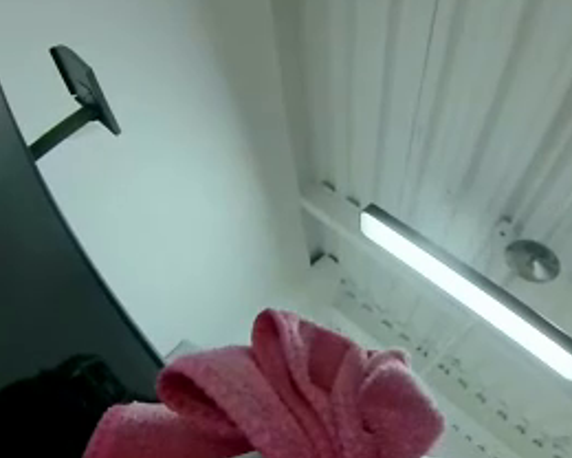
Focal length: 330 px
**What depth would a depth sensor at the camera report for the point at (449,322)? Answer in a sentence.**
Measured from the camera, the point at (449,322) is 2.14m away.

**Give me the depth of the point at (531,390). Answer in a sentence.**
The depth at the point at (531,390) is 1.77m.

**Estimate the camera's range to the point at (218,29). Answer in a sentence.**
The point at (218,29) appears at a camera distance of 1.33m.

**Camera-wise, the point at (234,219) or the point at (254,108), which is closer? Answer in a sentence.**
Weighing the point at (234,219) against the point at (254,108) for camera distance, the nearer is the point at (254,108).

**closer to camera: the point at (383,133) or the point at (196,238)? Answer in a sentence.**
Of the point at (383,133) and the point at (196,238), nearest the camera position is the point at (383,133).

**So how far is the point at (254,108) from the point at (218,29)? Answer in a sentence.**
A straight line from the point at (254,108) to the point at (218,29) would be 0.44m long.

